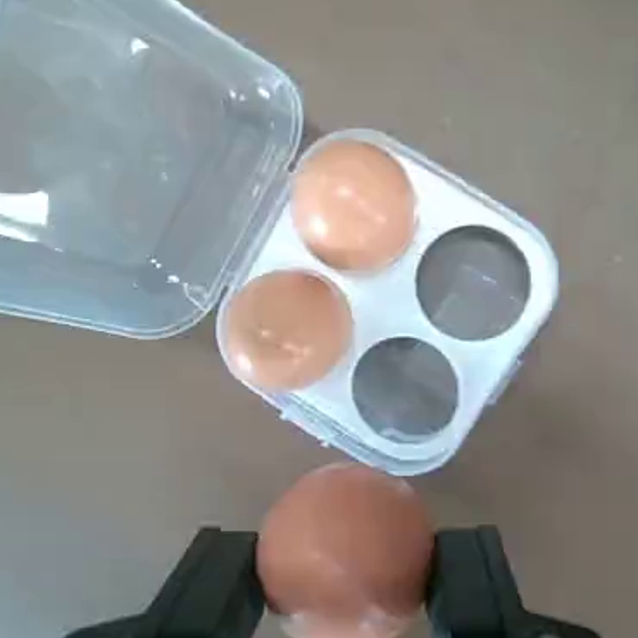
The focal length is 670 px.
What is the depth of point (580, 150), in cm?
25.2
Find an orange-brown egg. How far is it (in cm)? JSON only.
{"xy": [288, 319], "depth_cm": 22.3}
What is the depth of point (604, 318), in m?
0.26
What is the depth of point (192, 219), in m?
0.24
